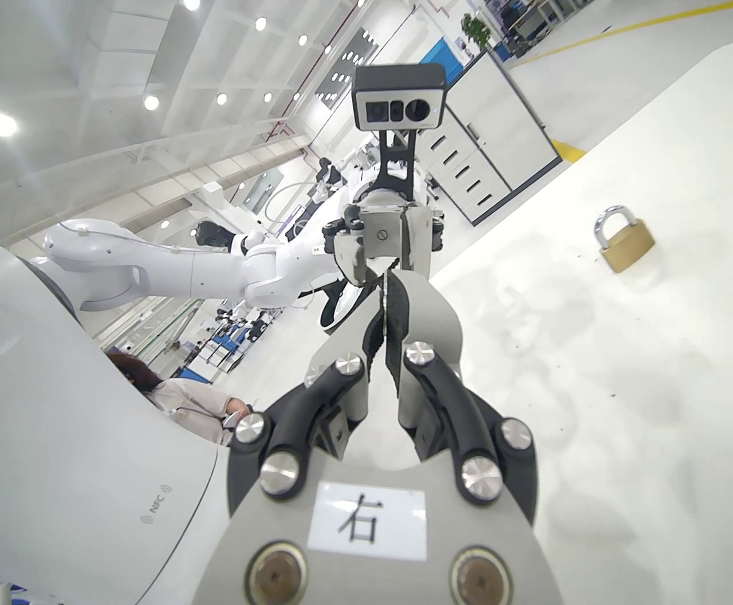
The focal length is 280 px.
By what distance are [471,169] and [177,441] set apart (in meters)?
2.166

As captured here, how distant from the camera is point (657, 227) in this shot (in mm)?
256

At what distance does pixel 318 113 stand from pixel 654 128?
6382 mm

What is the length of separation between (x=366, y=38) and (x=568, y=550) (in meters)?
6.692

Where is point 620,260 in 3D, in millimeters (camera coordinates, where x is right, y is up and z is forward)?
(236, 22, 255)

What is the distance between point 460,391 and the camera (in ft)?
0.250

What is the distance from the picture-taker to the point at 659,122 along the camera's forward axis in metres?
0.338

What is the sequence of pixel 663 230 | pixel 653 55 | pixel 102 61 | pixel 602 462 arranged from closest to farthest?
1. pixel 602 462
2. pixel 663 230
3. pixel 653 55
4. pixel 102 61

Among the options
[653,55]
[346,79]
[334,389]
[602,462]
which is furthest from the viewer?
[346,79]

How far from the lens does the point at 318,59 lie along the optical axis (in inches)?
202.08

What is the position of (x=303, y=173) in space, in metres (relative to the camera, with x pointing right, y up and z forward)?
(-1.447, 2.309, 5.684)

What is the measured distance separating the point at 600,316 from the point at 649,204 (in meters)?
0.146

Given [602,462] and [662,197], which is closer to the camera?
[602,462]

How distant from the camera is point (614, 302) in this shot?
9.68 inches

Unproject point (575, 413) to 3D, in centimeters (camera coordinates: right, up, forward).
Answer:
(16.2, -10.4, 21.2)

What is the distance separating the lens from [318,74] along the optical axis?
17.226 feet

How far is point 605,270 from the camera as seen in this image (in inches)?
10.81

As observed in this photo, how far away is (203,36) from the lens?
10.219 feet

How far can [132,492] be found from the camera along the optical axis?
0.257 metres

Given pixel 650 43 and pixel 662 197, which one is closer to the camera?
pixel 662 197

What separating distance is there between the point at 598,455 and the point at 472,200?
214.1cm

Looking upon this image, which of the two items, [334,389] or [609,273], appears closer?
[334,389]

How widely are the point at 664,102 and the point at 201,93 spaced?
5.130m
